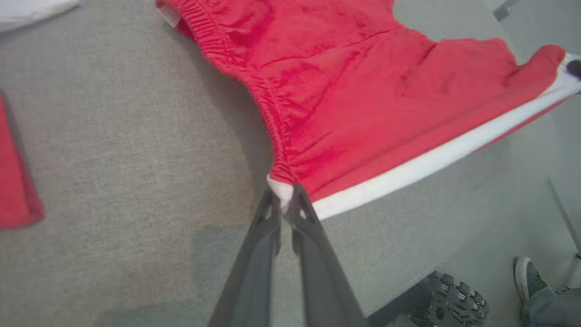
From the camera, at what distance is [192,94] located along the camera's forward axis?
171mm

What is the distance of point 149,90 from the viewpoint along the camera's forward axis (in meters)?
0.161

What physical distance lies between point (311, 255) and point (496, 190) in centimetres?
34.2

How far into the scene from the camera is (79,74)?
148mm

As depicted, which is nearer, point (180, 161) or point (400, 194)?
point (180, 161)

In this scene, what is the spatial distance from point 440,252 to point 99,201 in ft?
0.986

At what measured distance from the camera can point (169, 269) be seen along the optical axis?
14.2 cm

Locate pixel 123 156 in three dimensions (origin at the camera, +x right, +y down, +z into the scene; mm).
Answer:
(-109, -2, 145)

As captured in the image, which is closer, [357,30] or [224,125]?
[224,125]

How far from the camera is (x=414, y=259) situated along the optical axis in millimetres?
218

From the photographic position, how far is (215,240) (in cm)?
15.6

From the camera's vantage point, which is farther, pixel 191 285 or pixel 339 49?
pixel 339 49

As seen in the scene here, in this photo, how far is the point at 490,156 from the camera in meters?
0.298

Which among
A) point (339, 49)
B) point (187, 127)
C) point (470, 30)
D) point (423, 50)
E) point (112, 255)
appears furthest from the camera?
point (470, 30)

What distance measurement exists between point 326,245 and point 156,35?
201mm

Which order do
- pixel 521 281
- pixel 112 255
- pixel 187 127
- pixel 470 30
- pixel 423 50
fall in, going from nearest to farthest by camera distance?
pixel 112 255, pixel 187 127, pixel 423 50, pixel 470 30, pixel 521 281

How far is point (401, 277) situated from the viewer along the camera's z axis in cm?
20.9

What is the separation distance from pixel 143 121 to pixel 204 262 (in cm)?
10.5

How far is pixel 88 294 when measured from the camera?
12.5cm

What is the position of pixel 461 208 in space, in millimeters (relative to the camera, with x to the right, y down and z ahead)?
(199, 57, 256)

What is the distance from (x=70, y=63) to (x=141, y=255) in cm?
14.1

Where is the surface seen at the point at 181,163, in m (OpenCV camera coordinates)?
(-0.076, 0.003, 0.156)
